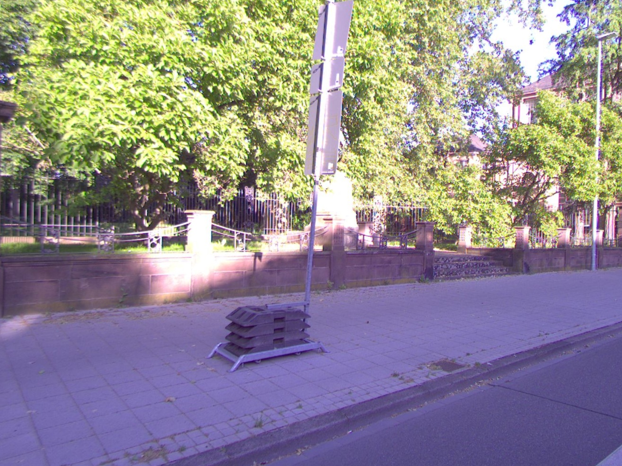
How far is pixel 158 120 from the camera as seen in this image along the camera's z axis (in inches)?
236

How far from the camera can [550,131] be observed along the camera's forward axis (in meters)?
17.1

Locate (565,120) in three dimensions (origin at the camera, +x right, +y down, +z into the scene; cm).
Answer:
(992, -422, 1751)

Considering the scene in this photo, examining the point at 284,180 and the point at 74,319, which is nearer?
the point at 74,319

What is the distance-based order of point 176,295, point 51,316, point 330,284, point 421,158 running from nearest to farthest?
point 51,316, point 176,295, point 330,284, point 421,158

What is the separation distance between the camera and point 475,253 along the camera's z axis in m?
15.3

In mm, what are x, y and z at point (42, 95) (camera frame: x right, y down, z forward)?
(-3422, -1696, 6337)

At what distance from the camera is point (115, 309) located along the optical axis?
7.07 meters

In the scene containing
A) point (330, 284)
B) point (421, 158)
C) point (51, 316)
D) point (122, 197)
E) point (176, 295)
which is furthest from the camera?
point (421, 158)

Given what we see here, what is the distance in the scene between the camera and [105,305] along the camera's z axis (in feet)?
23.9

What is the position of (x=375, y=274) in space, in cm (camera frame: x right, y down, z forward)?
(147, 90, 1058)

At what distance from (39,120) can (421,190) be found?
97.8 feet

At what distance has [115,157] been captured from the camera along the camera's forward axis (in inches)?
253

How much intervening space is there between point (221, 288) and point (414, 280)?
5.04 metres

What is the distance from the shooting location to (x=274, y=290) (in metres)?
9.01

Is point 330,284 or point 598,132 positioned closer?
point 330,284

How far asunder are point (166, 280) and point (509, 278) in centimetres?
918

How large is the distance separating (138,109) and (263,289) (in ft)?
13.0

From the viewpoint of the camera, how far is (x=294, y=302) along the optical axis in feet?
26.3

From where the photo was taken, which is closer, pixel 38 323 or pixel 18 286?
pixel 38 323

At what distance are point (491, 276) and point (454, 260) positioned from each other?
4.05ft

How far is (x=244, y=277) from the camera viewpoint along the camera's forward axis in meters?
8.64

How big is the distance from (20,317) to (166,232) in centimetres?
227
